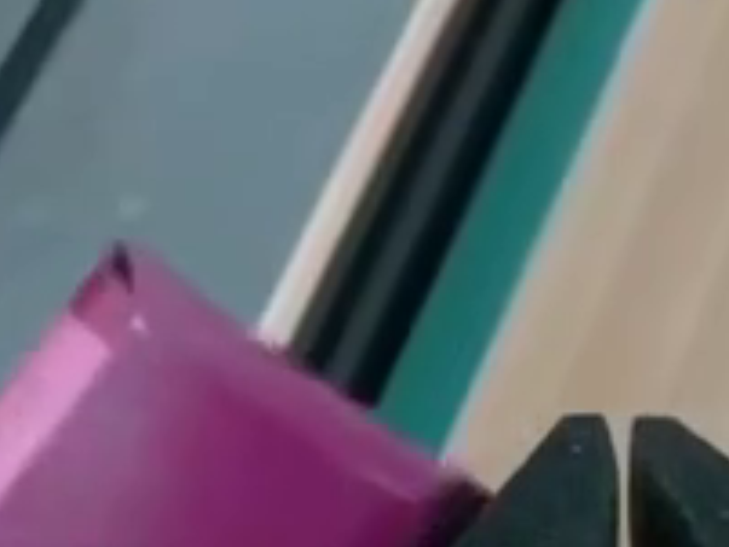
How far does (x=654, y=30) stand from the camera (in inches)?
9.27

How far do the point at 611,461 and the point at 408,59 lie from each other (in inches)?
8.65

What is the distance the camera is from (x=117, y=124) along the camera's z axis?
152.0cm

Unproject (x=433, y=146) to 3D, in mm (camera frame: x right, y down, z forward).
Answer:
(17, -31, 282)

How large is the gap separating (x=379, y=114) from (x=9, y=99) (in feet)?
4.62

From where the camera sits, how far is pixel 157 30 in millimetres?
1561

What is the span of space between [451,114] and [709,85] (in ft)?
0.24

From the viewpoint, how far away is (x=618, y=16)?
28.7 cm

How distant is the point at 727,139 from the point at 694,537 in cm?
15.6

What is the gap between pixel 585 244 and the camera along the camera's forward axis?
0.22 metres

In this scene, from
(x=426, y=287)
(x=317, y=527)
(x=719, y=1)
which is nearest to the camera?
(x=317, y=527)

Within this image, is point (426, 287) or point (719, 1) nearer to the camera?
point (719, 1)

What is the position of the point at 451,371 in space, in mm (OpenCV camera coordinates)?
(21, 22, 266)

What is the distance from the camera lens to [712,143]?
0.22 metres

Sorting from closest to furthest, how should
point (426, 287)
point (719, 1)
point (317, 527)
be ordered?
point (317, 527) < point (719, 1) < point (426, 287)

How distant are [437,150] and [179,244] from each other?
3.728 ft

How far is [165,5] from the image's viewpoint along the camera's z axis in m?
1.58

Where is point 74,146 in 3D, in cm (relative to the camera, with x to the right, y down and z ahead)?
(-35.7, -16.0, 153.3)

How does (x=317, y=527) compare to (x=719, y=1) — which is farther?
(x=719, y=1)

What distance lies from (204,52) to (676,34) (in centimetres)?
132.6

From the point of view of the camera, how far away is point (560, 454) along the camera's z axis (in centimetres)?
9.5

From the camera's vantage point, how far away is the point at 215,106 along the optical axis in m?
1.47
